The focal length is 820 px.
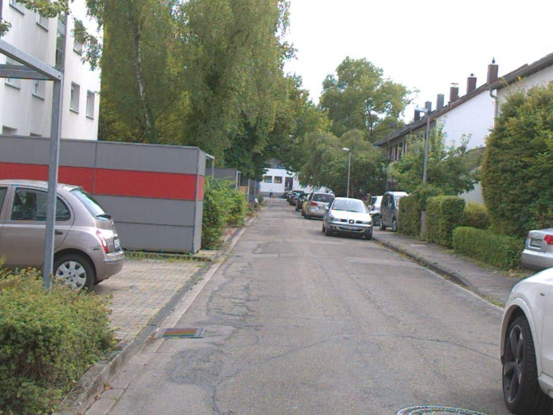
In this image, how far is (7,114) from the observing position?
3040cm

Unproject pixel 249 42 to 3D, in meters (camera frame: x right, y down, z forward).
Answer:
(-1.17, -6.78, 35.43)

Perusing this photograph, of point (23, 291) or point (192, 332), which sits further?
point (192, 332)

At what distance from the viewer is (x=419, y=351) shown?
8.09 metres

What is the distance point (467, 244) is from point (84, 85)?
25742 millimetres

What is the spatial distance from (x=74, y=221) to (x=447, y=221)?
622 inches

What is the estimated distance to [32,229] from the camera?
11.4m

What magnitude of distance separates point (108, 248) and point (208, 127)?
71.8ft

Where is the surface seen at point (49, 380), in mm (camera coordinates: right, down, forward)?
(-1547, 1122, 5661)

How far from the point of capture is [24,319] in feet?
17.6

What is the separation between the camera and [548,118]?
18.2 metres

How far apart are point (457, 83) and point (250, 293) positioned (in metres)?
52.6

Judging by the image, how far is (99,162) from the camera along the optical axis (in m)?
18.1

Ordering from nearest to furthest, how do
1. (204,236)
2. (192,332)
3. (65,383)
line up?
1. (65,383)
2. (192,332)
3. (204,236)

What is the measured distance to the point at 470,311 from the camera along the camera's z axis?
38.4ft

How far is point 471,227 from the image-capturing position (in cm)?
2165

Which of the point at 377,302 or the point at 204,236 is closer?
the point at 377,302

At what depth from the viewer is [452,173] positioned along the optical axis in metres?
31.7

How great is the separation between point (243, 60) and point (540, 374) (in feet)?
89.2

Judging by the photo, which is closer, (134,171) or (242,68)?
(134,171)

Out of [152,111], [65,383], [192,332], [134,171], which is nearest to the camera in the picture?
[65,383]

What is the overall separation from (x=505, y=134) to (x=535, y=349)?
14.5 metres

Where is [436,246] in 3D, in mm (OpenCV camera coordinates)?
(4903, 1149, 25050)
